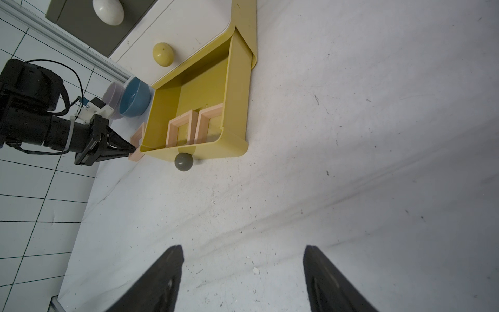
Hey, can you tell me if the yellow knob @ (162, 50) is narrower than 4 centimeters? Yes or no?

yes

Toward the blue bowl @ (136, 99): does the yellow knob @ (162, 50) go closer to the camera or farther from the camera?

farther

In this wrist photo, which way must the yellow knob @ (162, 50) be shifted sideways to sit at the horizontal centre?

right

